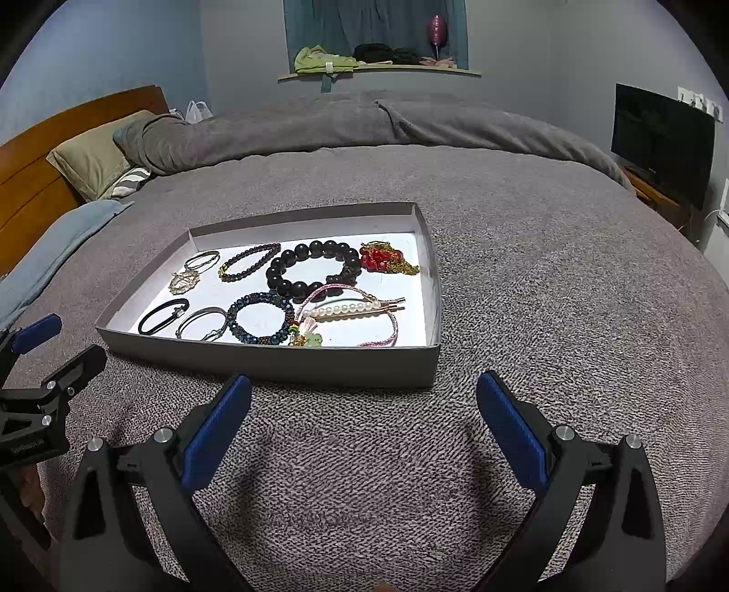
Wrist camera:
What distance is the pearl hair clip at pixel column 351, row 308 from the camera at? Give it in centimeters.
20.0

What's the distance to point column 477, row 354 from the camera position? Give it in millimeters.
159

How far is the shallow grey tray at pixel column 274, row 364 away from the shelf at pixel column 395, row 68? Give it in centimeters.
237.1

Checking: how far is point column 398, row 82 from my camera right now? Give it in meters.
1.697

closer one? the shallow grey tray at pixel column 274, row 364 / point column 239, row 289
shallow grey tray at pixel column 274, row 364

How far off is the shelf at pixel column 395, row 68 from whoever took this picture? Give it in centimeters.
161.9

